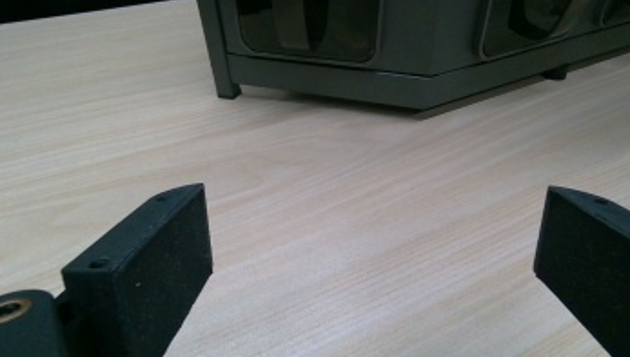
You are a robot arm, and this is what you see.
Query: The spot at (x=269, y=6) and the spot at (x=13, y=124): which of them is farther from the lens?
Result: The spot at (x=13, y=124)
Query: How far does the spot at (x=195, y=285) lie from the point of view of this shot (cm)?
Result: 8.9 centimetres
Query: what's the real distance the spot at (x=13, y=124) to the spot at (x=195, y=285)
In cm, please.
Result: 24.9 centimetres
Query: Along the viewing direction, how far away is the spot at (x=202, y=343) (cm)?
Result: 13.5 centimetres
